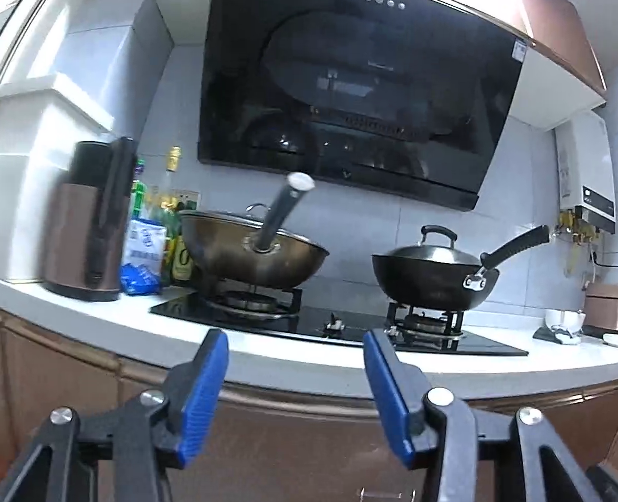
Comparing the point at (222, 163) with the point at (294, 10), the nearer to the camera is the point at (294, 10).
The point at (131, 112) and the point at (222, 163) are 34.6cm apart.
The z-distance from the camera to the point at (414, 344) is 54.4cm.
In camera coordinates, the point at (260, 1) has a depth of 62.4cm.
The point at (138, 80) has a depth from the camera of 79.9cm.
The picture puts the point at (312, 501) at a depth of 38.7cm.
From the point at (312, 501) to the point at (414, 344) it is 32.4cm.
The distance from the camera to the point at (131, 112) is 81.8cm.
